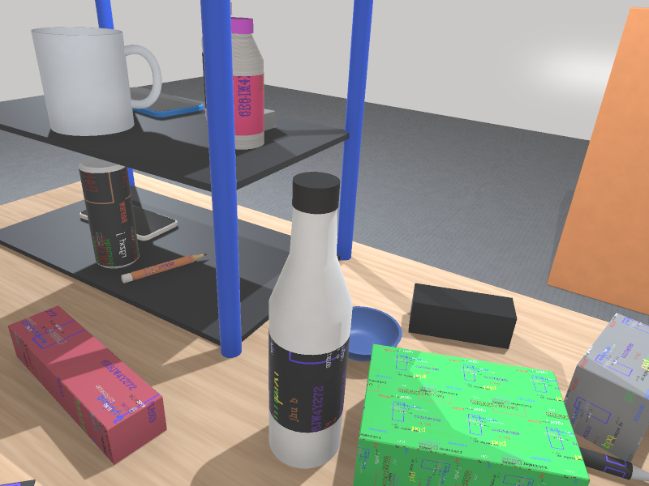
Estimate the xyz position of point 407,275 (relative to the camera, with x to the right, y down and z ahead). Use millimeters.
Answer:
(111, 44, 667)

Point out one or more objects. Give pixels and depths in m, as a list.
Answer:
- mug (89, 79): 0.524 m
- can (109, 212): 0.594 m
- box (463, 424): 0.360 m
- marker (612, 466): 0.398 m

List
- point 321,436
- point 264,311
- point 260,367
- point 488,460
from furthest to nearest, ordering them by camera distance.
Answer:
point 264,311 > point 260,367 > point 321,436 > point 488,460

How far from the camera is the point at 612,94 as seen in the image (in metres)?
1.68

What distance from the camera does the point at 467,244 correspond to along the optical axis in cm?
234.0

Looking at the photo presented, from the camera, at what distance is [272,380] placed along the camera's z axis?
37.0 cm

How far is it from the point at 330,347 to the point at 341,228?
13.59 inches

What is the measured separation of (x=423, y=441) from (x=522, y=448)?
0.07 m

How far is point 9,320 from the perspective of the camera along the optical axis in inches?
21.28

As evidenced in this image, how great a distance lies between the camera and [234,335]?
493 mm

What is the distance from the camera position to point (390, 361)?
41.7 centimetres

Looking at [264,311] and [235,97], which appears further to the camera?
[264,311]

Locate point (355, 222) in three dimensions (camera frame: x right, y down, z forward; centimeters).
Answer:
(15.6, -10.3, 249.3)

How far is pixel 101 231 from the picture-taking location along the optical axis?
1.979 ft

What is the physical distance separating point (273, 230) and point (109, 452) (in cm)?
41.9

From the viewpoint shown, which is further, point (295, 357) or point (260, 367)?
point (260, 367)

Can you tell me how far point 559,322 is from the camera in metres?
0.59

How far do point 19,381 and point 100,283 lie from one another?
0.16 m
